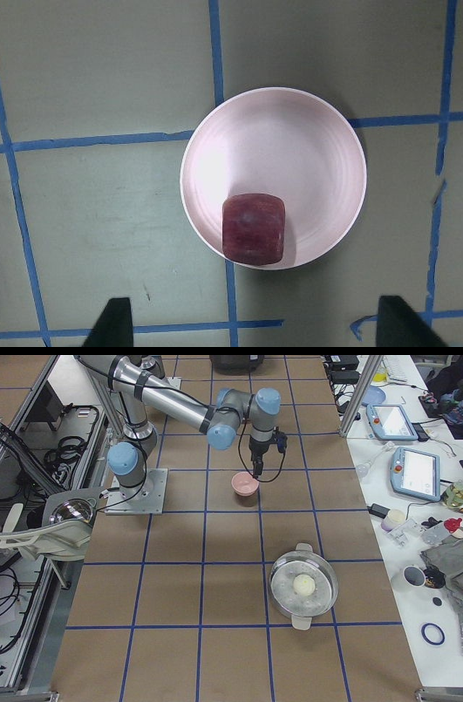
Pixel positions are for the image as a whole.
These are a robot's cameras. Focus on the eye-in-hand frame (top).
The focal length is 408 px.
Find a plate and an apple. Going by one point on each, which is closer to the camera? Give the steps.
Plate: pixel (278, 144), depth ≈ 44.4 cm
Apple: pixel (253, 227), depth ≈ 39.3 cm
Depths: 39.3 < 44.4
Answer: apple
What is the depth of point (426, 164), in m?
0.451
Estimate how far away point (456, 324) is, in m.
0.502
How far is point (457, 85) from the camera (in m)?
0.428
